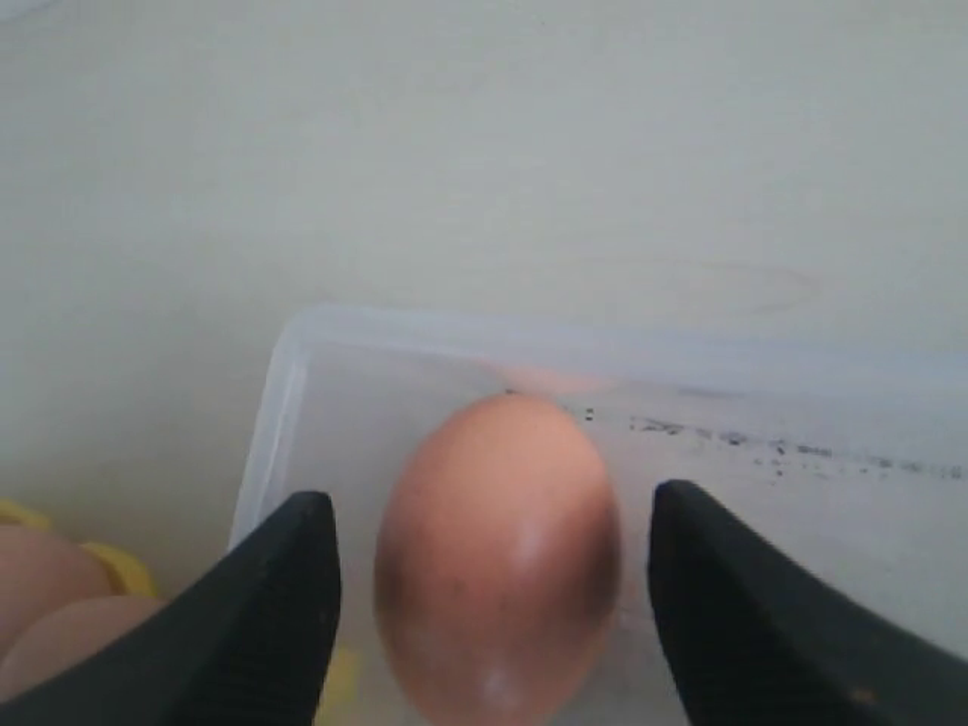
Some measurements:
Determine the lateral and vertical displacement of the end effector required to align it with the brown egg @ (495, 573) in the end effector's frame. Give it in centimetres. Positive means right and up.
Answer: (+0.1, -0.3)
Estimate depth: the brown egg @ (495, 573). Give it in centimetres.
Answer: 11.7
